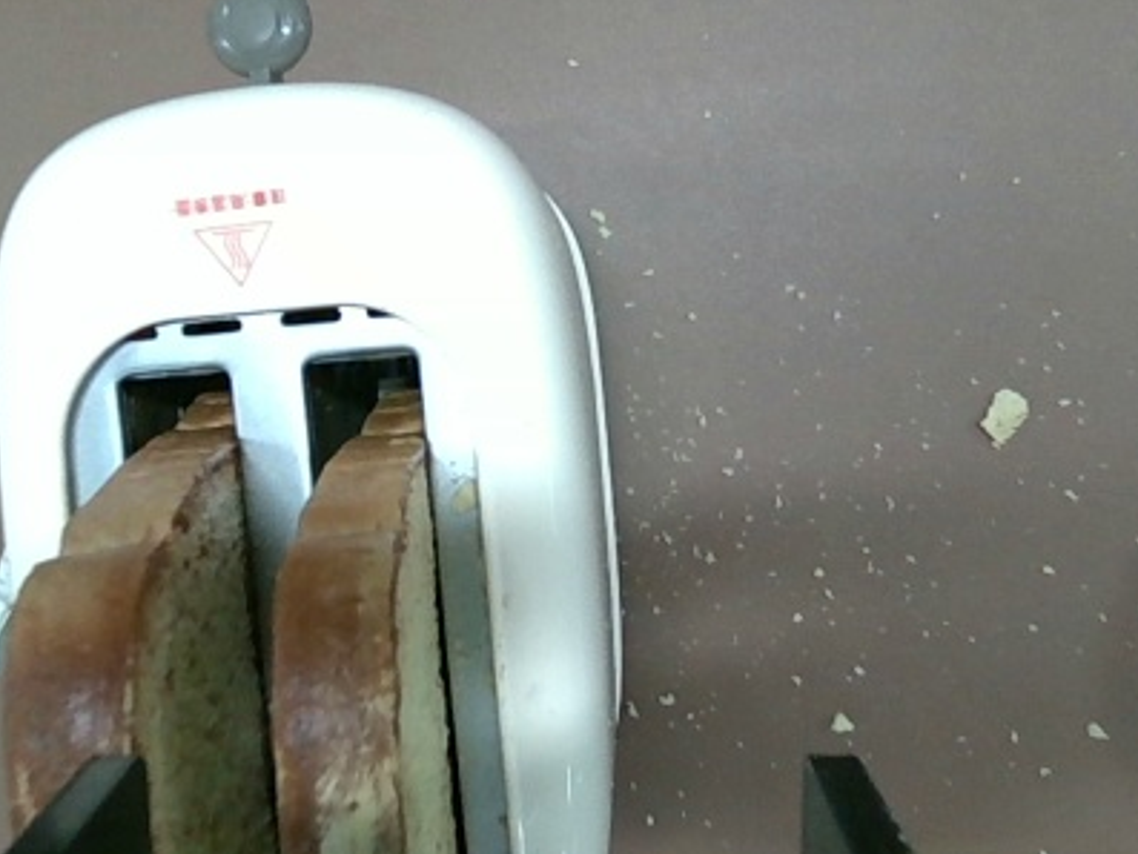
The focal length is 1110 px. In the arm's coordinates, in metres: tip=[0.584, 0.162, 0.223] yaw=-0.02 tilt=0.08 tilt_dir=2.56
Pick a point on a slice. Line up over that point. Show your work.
Slice: at (133, 654)
Where the gripper would land: (522, 635)
Error right in the image ≈ -0.056 m
Error up in the image ≈ 0.016 m
Image right, in the arm's axes = (cos(yaw), sin(yaw)) = (cos(-0.02), sin(-0.02)) = (1.000, -0.020)
Image up, in the arm's axes = (-sin(yaw), cos(yaw)) = (0.020, 1.000)
Move = error right × image right + error up × image up = -0.056 × (1.000, -0.020) + 0.016 × (0.020, 1.000) = (-0.056, 0.017) m
New position = tip + move = (0.584, 0.162) + (-0.056, 0.017) = (0.528, 0.179) m
Distance to move = √((-0.056)² + 0.017²) = 0.059 m
Lined up before the move (within 0.02 m)? 0.059 ≥ 0.02, so no
